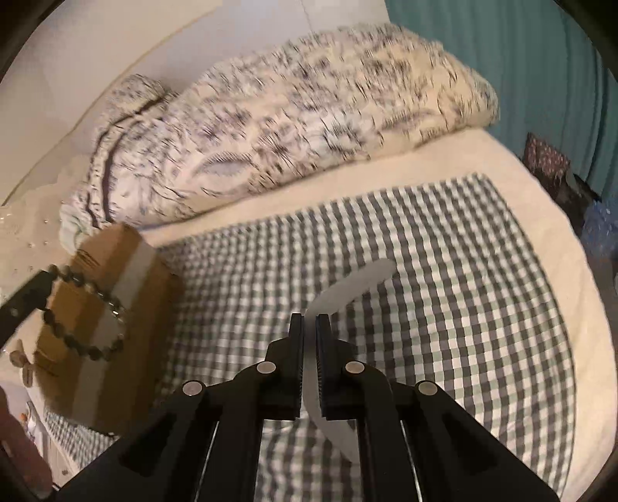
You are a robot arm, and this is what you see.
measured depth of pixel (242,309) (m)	0.296
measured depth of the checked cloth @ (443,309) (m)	0.216
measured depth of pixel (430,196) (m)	0.298
